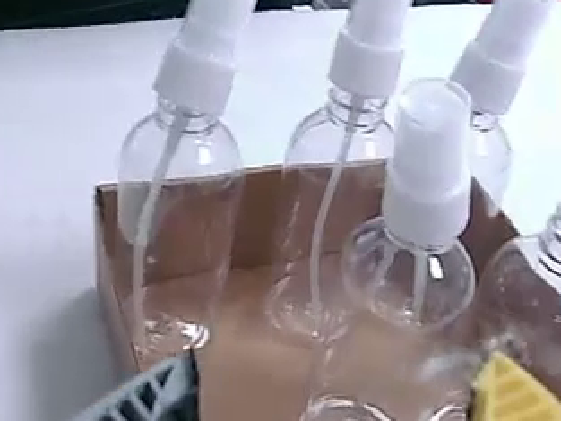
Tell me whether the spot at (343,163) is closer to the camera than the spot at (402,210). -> nope
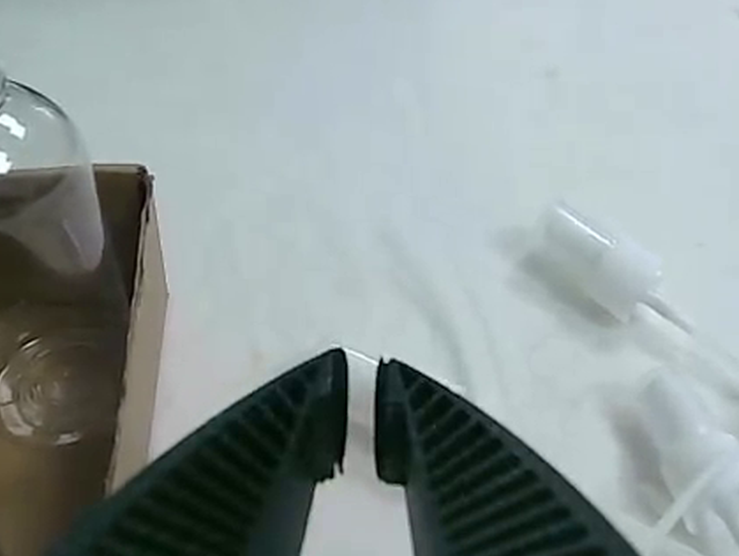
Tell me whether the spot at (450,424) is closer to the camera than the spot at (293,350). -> yep
